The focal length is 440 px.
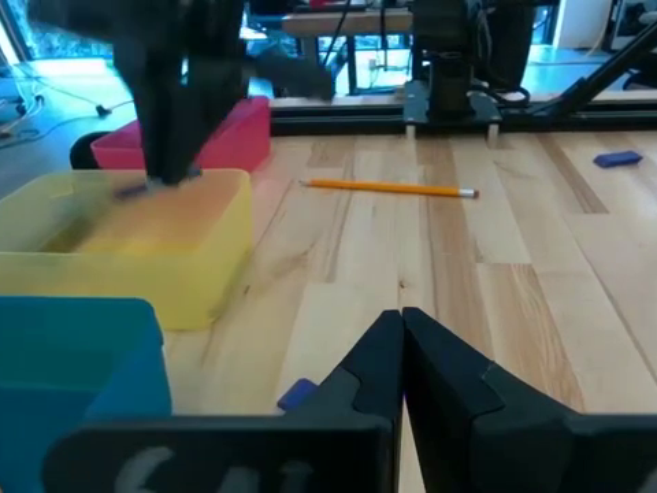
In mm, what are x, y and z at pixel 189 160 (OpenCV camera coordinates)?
(-88, -55, 290)

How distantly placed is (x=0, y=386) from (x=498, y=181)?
1.471 feet

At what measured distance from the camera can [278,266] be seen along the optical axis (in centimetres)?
36.8

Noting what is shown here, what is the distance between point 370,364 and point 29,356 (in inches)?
10.55

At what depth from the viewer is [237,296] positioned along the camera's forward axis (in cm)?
33.9

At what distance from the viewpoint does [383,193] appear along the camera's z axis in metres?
0.458

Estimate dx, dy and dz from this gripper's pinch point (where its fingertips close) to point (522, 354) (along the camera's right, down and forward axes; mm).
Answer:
(103, 47, 159)

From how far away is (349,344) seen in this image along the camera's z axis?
288 mm

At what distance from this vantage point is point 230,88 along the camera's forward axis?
0.269 metres

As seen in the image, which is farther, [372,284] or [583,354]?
[372,284]

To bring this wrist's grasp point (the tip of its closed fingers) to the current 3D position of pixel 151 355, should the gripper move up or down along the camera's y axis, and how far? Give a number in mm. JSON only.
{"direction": "down", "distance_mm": 33}

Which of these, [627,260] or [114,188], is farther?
[114,188]

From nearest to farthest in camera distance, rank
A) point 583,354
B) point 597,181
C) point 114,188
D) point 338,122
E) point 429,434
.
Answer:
point 429,434 → point 583,354 → point 114,188 → point 597,181 → point 338,122

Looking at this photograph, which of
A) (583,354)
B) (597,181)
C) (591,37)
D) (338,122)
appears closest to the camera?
(583,354)

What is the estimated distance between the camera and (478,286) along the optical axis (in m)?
0.324

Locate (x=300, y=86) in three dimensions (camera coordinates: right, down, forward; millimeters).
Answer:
(-15, -86, 241)

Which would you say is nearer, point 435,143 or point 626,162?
point 626,162

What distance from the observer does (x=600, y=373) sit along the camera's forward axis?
24.9cm

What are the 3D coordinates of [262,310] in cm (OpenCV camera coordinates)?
(-4.7, 4.6, 32.3)

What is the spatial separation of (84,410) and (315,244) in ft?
0.678

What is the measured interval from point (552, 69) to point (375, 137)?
3.571 m

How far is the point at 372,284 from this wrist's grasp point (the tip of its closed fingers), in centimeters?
23.0

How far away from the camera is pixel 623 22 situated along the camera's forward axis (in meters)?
3.543

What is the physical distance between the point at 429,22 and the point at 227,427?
1.883 ft

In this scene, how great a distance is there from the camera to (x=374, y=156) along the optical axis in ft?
1.767

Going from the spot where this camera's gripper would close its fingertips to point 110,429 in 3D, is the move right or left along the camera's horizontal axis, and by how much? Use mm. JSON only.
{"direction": "left", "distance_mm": 35}

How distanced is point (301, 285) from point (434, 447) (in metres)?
0.272
